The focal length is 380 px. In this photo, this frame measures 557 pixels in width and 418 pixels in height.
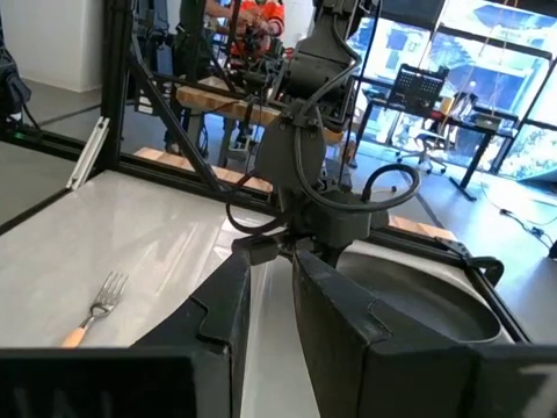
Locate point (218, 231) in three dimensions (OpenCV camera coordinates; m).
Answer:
(-0.105, 0.039, 0.649)

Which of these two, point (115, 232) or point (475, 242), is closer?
point (115, 232)

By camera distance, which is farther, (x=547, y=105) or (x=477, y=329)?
(x=547, y=105)

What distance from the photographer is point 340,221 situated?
0.375 metres

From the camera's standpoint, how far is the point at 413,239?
0.804 m

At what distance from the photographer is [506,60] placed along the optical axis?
4634 millimetres

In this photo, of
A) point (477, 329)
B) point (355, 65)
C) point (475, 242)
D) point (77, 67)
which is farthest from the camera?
point (77, 67)

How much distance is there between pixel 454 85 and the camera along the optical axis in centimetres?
473.8

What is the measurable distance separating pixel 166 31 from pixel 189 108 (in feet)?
2.114

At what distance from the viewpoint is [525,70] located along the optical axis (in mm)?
4655

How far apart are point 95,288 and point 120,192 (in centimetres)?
28.6

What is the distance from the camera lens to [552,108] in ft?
15.626

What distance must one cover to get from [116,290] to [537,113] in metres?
5.599

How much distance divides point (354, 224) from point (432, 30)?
4986 millimetres

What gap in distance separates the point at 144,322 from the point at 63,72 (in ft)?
16.128

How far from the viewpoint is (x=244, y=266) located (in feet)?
0.308

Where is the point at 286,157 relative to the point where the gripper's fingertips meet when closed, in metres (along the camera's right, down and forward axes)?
(0.006, -0.064, 0.226)

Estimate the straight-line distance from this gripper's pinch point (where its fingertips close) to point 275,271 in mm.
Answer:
479

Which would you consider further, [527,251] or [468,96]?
[468,96]

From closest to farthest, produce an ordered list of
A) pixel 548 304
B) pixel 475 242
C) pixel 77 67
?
1. pixel 548 304
2. pixel 475 242
3. pixel 77 67

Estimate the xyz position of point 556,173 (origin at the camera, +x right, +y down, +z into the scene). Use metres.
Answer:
(3.449, -0.441, 4.999)

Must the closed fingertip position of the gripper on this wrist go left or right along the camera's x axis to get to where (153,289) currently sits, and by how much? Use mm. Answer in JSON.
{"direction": "left", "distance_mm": 160}

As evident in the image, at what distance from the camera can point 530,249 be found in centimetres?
359.8

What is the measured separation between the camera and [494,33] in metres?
4.558

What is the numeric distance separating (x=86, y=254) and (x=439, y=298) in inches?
20.97

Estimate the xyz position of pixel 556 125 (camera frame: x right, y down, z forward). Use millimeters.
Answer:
(3327, -998, 4824)

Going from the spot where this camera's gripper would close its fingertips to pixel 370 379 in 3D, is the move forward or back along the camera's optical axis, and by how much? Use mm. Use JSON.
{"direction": "back", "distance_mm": 50}
